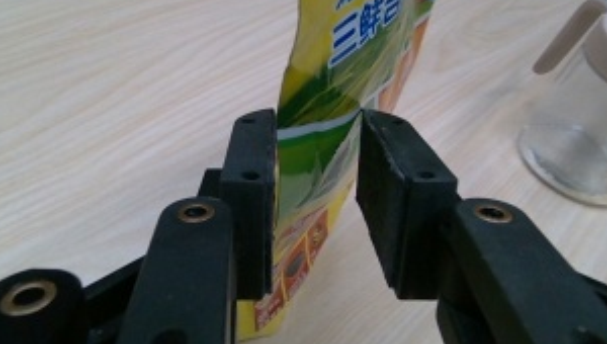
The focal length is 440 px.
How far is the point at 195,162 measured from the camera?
0.245 metres

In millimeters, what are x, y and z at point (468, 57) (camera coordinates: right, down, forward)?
(138, -96, 368)

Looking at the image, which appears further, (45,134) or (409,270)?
(45,134)

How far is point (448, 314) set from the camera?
0.264 ft

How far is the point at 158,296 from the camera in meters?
0.057

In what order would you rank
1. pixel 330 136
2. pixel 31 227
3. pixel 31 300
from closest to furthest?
pixel 31 300, pixel 330 136, pixel 31 227

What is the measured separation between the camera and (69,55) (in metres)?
0.282

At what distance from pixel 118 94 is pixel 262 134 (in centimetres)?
20.5

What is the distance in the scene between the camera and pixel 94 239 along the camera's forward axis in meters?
0.205

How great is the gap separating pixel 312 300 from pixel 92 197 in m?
0.122

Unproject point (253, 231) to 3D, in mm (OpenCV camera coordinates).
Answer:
(-9, 11, 82)

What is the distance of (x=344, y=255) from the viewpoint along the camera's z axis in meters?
0.225

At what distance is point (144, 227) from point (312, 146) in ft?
0.462

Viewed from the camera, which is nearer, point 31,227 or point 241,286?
point 241,286

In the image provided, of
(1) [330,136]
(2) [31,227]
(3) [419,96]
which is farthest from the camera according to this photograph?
(3) [419,96]

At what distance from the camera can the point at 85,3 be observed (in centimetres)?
32.2

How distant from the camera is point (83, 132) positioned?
244mm

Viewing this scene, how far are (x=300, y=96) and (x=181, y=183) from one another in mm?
162

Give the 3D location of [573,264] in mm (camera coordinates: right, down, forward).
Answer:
(149, 50, 249)

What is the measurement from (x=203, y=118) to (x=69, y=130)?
0.249 feet

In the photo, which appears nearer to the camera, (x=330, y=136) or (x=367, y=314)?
(x=330, y=136)

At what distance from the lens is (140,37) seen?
308 millimetres

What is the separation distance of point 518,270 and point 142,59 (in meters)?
0.284
